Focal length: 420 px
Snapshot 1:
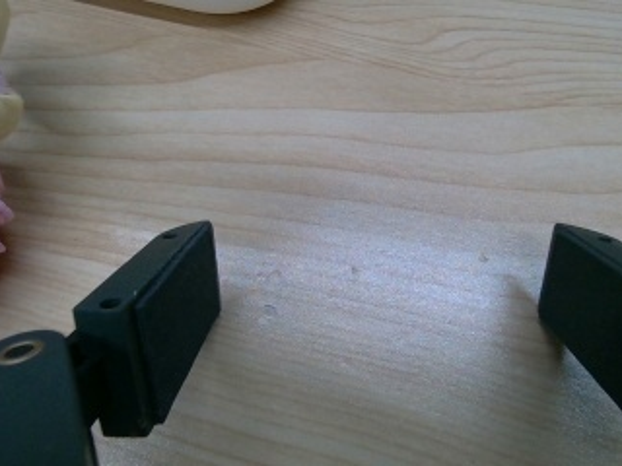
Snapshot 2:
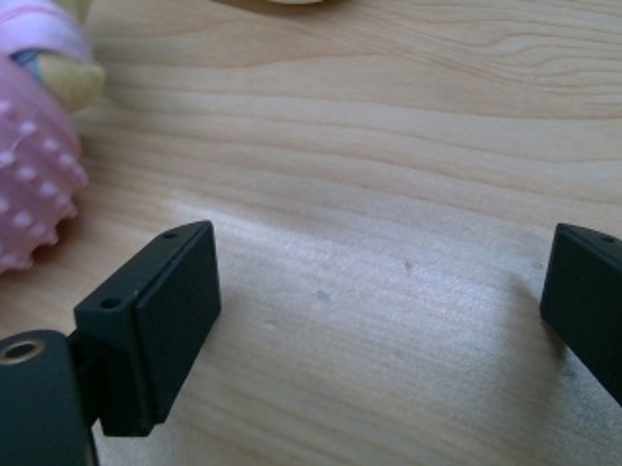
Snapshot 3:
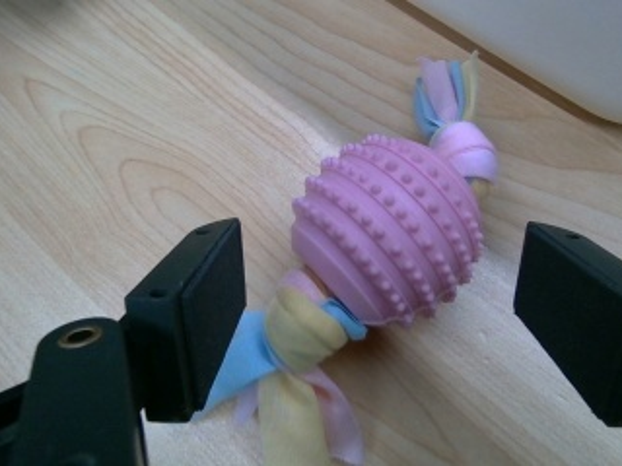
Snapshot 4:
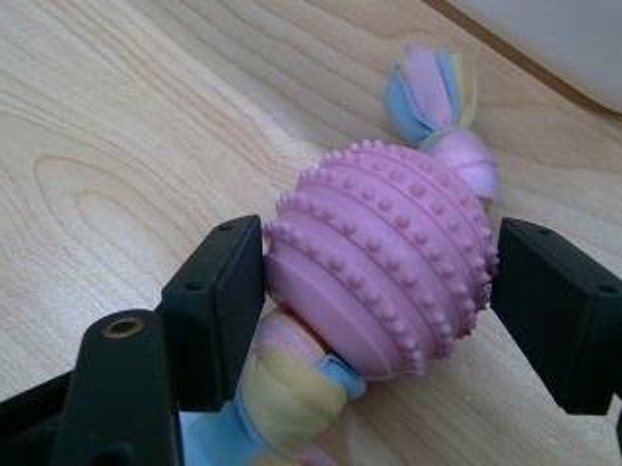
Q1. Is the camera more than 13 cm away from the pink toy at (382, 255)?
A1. No

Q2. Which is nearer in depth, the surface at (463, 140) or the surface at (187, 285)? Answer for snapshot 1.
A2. Looks like the surface at (187, 285).

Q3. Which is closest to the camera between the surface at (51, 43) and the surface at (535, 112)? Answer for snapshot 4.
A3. The nearer one is the surface at (535, 112).

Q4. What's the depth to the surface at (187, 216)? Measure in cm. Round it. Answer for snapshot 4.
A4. Close to 15 cm.

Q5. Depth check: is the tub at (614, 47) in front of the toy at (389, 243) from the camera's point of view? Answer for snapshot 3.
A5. No

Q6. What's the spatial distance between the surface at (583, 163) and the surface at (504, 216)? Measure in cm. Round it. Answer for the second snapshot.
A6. Around 3 cm, point to point.

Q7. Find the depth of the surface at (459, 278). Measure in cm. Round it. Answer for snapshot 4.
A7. Its depth is about 8 cm.

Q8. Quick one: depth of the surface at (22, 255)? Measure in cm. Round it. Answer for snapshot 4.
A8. Around 15 cm.

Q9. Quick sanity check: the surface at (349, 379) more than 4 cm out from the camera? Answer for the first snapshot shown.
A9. Yes

